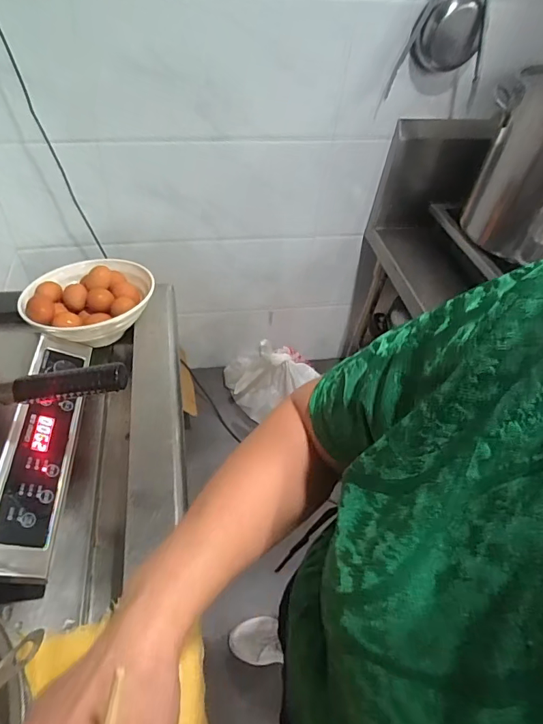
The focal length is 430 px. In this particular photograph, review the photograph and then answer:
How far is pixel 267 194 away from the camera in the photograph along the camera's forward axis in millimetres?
1187

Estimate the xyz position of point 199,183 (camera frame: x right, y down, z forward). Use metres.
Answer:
(-0.196, -0.482, 1.128)

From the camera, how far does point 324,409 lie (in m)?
0.335

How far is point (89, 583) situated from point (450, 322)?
0.547m

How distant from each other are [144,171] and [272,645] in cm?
121.6

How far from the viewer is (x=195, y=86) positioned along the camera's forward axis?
92.3 centimetres

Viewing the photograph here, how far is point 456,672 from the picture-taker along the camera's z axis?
203 millimetres

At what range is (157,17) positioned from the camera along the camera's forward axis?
799 mm

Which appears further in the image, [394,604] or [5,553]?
[5,553]

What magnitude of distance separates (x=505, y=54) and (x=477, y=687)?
47.04 inches

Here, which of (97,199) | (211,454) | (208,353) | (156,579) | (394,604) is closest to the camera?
(394,604)

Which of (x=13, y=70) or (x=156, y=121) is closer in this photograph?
(x=13, y=70)

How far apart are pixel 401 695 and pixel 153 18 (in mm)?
1057

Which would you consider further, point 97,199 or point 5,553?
point 97,199

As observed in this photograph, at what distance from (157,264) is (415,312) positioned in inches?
30.72

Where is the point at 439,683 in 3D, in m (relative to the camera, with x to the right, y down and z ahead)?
(0.073, 0.141, 0.207)

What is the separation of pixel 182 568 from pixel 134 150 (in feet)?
3.348

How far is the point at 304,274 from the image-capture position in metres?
1.431

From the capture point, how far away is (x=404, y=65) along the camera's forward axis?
0.950m

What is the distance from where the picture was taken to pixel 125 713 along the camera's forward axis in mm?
224

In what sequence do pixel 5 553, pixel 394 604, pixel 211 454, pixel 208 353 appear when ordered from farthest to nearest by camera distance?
pixel 208 353 → pixel 211 454 → pixel 5 553 → pixel 394 604

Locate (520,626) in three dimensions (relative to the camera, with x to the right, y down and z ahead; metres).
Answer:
(0.100, 0.106, 0.190)

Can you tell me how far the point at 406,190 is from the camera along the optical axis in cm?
117.4
